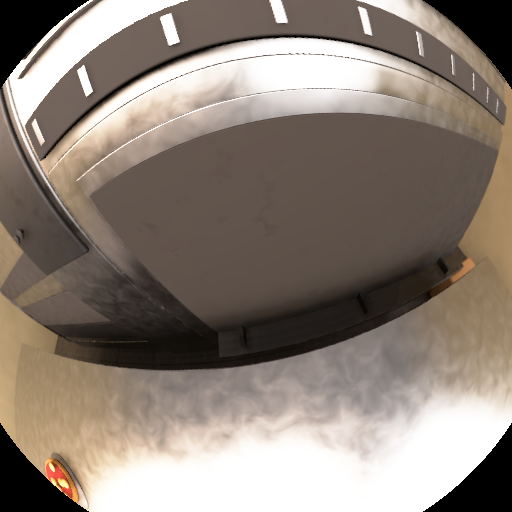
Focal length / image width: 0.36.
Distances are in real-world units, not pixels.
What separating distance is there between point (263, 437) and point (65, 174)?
0.60m

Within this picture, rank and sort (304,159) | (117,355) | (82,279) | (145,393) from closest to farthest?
1. (304,159)
2. (145,393)
3. (82,279)
4. (117,355)

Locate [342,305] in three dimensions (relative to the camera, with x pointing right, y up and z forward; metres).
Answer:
(0.318, -0.182, 0.611)

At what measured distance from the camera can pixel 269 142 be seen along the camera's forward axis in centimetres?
22.0

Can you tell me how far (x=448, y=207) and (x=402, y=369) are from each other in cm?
52.8

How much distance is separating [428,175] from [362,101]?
0.864 feet

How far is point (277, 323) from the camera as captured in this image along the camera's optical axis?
62.5cm

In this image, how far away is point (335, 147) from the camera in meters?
0.23

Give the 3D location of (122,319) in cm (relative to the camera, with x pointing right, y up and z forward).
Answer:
(-58.5, -27.8, 62.6)

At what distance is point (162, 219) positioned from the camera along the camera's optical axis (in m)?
0.28

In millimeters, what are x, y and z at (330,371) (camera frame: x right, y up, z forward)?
(140, -216, 279)

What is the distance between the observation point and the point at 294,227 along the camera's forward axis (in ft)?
1.12

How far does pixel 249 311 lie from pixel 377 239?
0.44 m

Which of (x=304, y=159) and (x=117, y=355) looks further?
(x=117, y=355)

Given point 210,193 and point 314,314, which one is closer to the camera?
point 210,193

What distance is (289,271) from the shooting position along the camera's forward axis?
444 millimetres

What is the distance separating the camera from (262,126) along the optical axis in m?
0.20

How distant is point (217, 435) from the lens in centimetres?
22.7

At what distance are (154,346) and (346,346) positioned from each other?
1318 millimetres

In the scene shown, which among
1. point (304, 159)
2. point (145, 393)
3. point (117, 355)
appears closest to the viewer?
point (304, 159)

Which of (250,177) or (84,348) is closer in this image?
(250,177)

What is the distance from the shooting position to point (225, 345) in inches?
23.83

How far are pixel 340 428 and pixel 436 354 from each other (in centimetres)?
25.6
